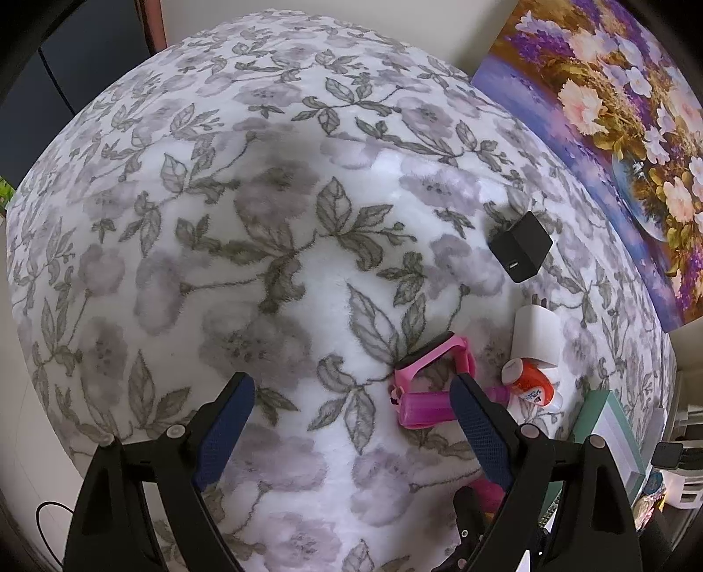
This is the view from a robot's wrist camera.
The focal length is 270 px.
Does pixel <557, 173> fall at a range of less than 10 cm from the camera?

No.

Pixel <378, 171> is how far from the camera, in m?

0.200 m or so.

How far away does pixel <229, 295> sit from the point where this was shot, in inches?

Close to 6.5 in.

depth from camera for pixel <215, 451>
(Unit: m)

That's 0.069 m.

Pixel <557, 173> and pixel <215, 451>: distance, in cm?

Roughly 42.8 cm in a straight line.

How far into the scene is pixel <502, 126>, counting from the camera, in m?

I'd estimate 0.253 m.

